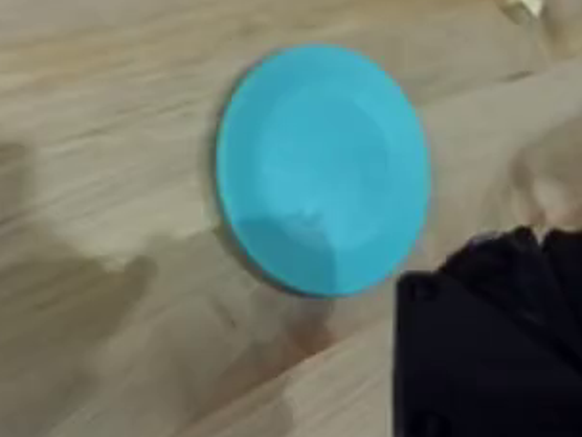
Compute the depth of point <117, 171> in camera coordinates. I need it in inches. It's 10.9 in away.
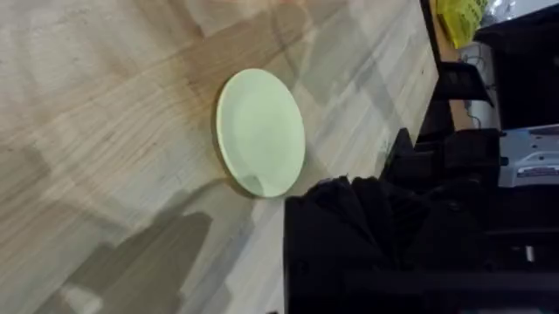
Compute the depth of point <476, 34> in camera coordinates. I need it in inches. It's 9.8 in away.
